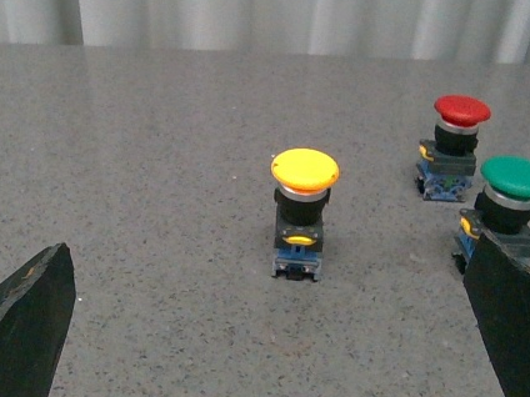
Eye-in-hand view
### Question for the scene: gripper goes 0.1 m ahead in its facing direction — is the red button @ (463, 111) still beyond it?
Yes

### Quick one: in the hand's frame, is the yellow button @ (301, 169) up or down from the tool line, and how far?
Down by 0.082 m

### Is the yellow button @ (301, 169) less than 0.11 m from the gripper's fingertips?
No

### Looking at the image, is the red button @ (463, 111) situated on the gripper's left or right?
right

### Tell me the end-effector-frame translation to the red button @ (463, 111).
Right by 0.166 m, down by 0.082 m, forward by 0.240 m

